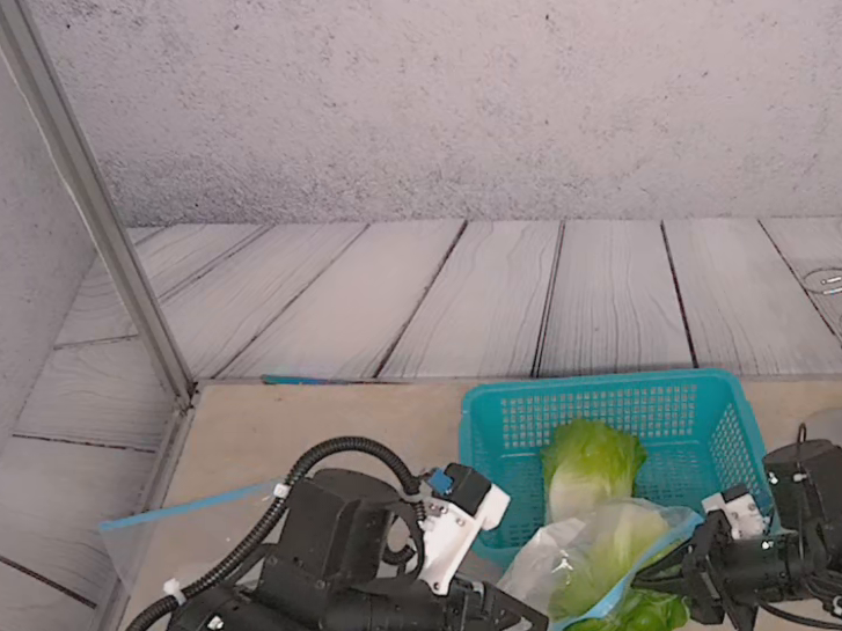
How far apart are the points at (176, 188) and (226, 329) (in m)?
0.22
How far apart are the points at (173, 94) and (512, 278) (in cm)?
44.1
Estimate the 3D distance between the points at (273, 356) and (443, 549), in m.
0.71
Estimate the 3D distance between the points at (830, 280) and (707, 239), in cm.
19.8
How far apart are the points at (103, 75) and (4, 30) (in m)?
0.10
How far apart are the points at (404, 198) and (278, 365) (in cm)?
34.0
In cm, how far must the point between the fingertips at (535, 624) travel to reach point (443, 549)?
11.2
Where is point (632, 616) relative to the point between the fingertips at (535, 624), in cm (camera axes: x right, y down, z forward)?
8.5, 1.0, 8.3
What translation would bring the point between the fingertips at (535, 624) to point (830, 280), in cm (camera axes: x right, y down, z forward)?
32.0, -32.2, 26.9
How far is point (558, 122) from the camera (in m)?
0.99
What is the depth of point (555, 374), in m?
1.27
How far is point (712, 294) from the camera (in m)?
1.17
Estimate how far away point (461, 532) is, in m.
0.63
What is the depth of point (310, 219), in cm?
107.9
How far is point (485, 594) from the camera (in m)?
0.62
